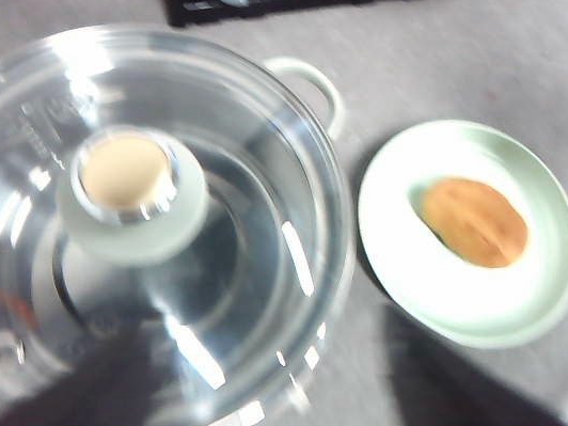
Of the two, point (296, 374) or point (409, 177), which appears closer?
point (296, 374)

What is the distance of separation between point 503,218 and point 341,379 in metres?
0.193

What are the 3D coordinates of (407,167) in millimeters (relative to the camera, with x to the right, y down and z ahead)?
(119, -44, 467)

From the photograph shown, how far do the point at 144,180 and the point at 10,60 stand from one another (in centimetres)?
13.7

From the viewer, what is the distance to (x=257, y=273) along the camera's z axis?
14.42 inches

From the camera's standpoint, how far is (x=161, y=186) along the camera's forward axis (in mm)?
216

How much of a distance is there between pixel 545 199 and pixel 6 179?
46.1 cm

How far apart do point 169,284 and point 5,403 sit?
0.144 m

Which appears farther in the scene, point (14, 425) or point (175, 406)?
point (175, 406)

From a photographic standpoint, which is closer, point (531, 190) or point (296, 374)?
point (296, 374)

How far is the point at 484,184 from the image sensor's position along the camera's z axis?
0.436m

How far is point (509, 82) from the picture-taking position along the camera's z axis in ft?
1.694

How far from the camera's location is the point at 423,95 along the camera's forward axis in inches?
19.51

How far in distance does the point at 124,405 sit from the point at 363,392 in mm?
325

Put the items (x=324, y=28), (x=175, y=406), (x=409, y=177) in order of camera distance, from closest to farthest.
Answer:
1. (x=175, y=406)
2. (x=409, y=177)
3. (x=324, y=28)

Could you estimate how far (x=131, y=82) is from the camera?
0.315m

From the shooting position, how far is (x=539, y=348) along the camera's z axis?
0.430 m

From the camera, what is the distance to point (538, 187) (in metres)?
0.479

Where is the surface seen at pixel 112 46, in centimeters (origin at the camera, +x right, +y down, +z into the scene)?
(-10.5, -10.2, 29.5)

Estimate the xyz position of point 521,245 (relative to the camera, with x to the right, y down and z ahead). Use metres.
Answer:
(0.200, 0.027, 0.414)

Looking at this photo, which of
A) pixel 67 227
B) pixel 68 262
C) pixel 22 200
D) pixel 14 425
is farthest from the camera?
pixel 68 262

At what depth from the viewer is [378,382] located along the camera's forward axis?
0.399m
